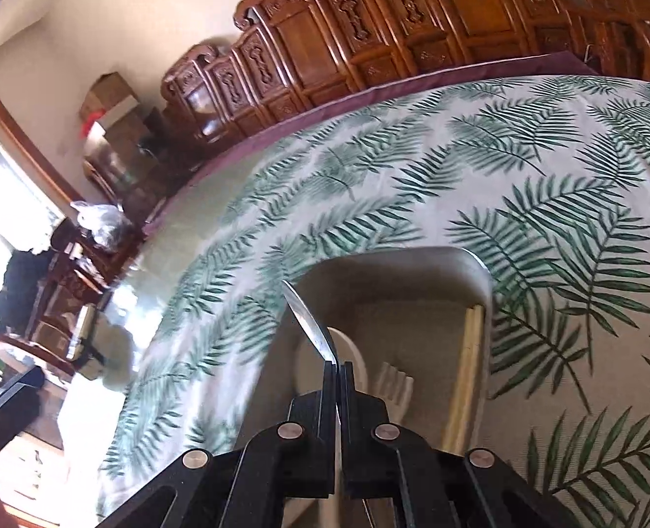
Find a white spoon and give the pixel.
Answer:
(354,359)

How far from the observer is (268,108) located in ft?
4.26

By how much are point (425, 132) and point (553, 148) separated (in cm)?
17.3

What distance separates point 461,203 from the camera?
0.808 feet

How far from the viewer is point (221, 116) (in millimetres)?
1428

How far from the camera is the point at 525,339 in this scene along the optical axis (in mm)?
147

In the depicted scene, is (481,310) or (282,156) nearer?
(481,310)

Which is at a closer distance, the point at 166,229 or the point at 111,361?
the point at 111,361

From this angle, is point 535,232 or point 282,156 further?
point 282,156

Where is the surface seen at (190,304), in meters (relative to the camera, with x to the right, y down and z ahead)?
(-0.178, 0.051, 0.371)

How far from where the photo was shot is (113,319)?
541 mm

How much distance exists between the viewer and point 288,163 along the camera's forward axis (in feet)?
1.68

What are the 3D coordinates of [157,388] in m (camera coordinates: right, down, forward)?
(-0.202, 0.141, 0.297)

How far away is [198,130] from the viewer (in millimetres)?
1549

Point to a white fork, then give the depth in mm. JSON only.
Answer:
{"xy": [395, 383], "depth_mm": 165}

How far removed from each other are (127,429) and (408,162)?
1.570ft

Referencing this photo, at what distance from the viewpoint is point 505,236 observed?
19.9cm

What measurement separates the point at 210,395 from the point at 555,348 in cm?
27.8

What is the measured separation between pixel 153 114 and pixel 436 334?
2.14m
